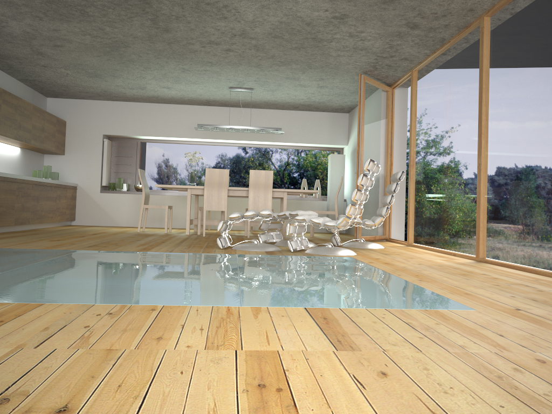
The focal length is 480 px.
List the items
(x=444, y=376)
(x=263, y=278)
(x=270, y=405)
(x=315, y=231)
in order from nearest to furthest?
1. (x=270, y=405)
2. (x=444, y=376)
3. (x=263, y=278)
4. (x=315, y=231)

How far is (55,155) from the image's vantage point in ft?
30.3

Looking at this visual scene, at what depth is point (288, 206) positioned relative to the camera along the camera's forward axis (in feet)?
31.5

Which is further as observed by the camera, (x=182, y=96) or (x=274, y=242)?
(x=182, y=96)

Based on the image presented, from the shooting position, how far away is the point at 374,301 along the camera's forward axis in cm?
238

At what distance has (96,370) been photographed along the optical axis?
1.27 meters

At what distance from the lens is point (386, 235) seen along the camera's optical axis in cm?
743

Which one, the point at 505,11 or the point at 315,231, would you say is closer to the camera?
the point at 505,11

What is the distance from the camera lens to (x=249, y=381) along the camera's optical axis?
1226 millimetres

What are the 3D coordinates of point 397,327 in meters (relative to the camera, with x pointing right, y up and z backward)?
(0.47, -0.52, -1.86)

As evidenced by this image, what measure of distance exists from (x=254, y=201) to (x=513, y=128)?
3905 mm

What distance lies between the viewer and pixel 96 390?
114cm

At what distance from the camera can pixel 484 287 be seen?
2.97 m

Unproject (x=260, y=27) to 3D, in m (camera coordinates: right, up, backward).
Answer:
(-0.18, 1.83, -5.31)

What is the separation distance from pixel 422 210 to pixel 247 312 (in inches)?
180

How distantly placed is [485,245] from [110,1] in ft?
14.4

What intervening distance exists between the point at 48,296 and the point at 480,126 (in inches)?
163

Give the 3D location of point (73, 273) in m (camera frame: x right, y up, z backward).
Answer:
(-1.26, -0.50, -2.97)

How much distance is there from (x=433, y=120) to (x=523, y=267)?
248 cm

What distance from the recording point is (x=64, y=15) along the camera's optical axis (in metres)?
5.16

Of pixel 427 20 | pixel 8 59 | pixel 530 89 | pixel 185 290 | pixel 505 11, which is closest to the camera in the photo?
pixel 185 290

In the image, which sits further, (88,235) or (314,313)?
(88,235)

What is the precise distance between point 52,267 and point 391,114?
5707 mm
